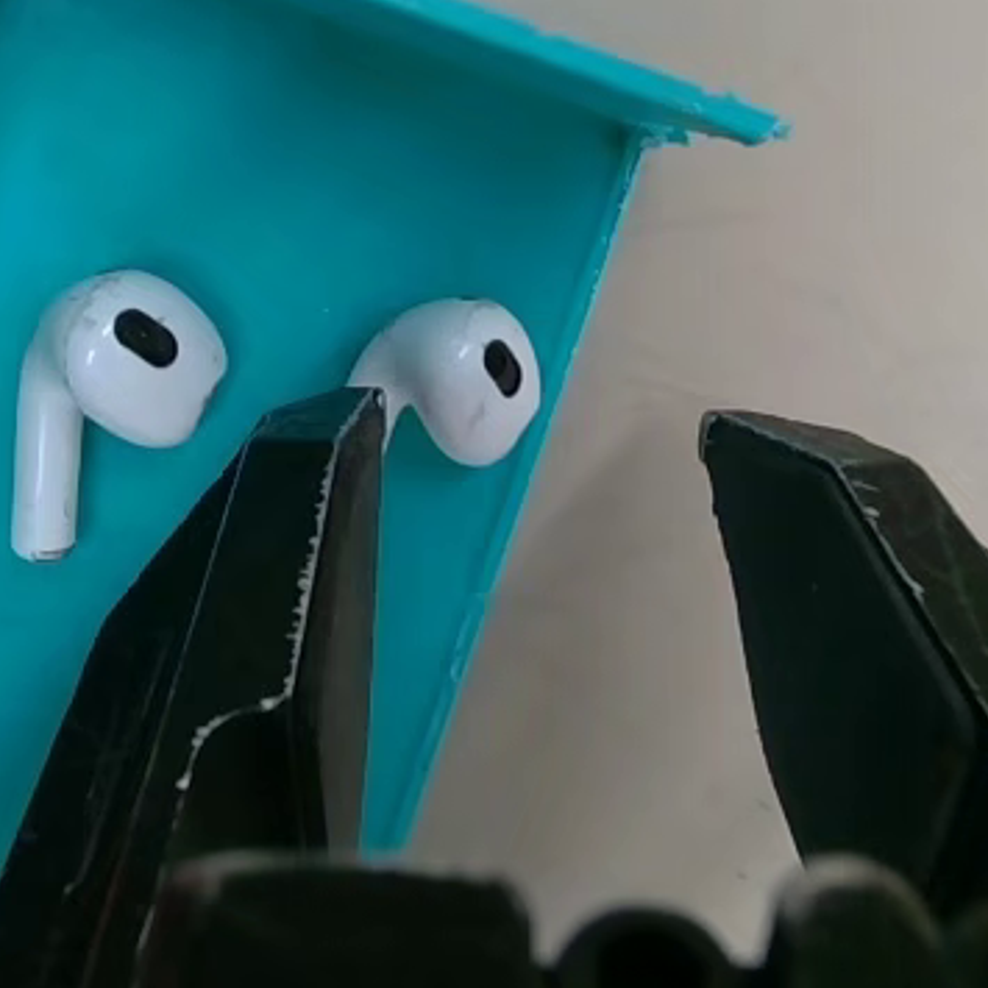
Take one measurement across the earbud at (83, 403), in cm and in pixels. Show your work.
Actual span ≈ 2.4 cm
Edges: (14, 470), (191, 301)
Apparent span = √((191 − 14)² + (470 − 301)²) = 245 px
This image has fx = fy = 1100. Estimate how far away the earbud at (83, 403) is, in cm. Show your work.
Depth = focal length × actual span / apparent span = 1100 × 2.4 / 245 = 10.8 cm
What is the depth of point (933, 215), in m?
0.13
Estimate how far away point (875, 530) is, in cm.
7.3
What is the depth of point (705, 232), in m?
0.12
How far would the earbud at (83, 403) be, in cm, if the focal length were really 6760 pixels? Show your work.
Depth = focal length × actual span / apparent span = 6760 × 2.4 / 245 = 66.2 cm
